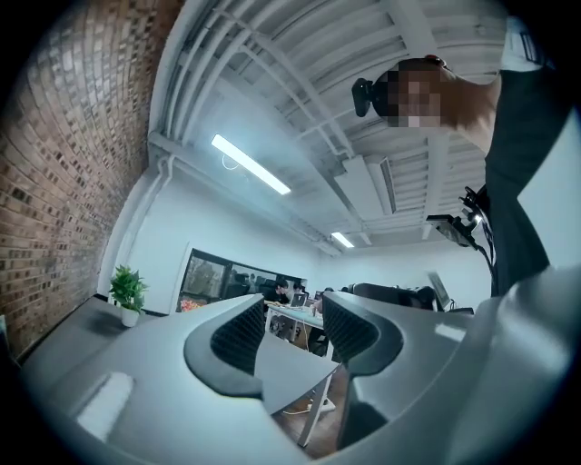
**in the picture how much farther away the point at <341, 228> is than the point at <176, 231>
Measure in metres. Tell me briefly.**
1.88m, approximately.

**Looking at this photo, is the point at <240, 216> or the point at <307, 229> farther from where the picture was taken? Tell me briefly.**
The farther one is the point at <307, 229>.

**Roughly how far is the point at <341, 228> from the point at <250, 158> in the actual scene, in metres? Tell me briefly.**
About 3.09m apart.

**which one closer to camera, the point at <275, 277> or the point at <250, 158>? Tell me briefly.**
Looks like the point at <250, 158>.

**Can you measure the point at <307, 229> to the point at <176, 231>, in metres? Tell me briefly.**
They're about 2.99m apart.

